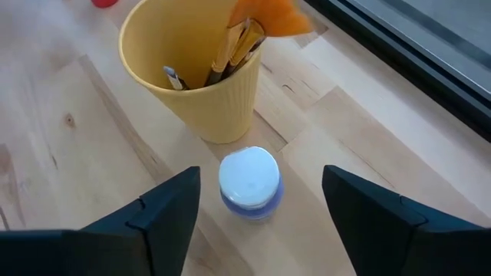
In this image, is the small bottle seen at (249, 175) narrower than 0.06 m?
yes
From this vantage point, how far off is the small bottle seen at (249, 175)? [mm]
~109 mm
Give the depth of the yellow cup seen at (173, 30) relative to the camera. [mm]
~167 mm
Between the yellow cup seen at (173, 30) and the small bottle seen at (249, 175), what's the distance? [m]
~0.117 m
